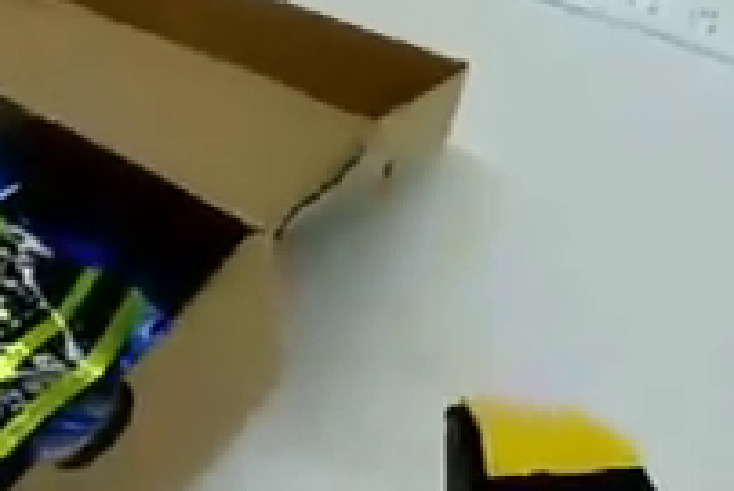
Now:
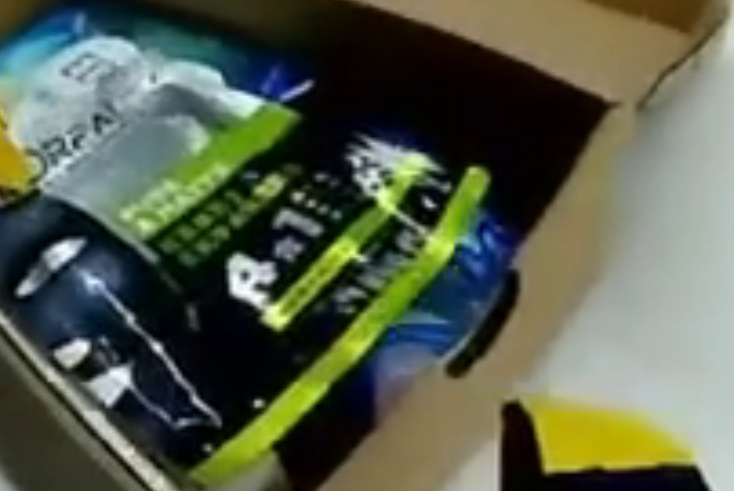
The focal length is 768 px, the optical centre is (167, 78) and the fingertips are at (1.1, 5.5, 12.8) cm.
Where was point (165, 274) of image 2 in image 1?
out of view
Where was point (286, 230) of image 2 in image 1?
out of view
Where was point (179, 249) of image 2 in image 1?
out of view
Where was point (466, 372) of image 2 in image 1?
[84, 468]
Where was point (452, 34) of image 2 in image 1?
[118, 155]
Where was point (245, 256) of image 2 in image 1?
out of view
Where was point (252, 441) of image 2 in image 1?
out of view
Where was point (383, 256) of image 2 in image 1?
[46, 362]
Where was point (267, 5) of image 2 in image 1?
out of view
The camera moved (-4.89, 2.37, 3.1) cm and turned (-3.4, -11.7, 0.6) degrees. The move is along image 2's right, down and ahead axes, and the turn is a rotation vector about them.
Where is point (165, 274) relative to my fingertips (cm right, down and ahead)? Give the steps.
Match in image 1: out of view, so can't triangulate
Depth ~ 21.3 cm
Right of the camera ~ -0.1 cm
Down from the camera ~ 5.6 cm
From the fingertips = (right, down, depth) - fingertips = (-0.1, 5.6, 21.3) - (1.1, 5.5, 12.8) = (-1.2, 0.1, 8.5) cm
Would closing now pinch that exact spot? no
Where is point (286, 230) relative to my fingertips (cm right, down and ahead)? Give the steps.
Match in image 1: out of view, so can't triangulate
Depth ~ 21.9 cm
Right of the camera = (x - centre x) * depth / focal length = (286 - 167) * 21.9 / 768 = 3.4 cm
Down from the camera = (y - centre y) * depth / focal length = (230 - 78) * 21.9 / 768 = 4.3 cm
From the fingertips = (right, down, depth) - fingertips = (3.4, 4.3, 21.9) - (1.1, 5.5, 12.8) = (2.3, -1.2, 9.1) cm
Would closing now pinch that exact spot? no
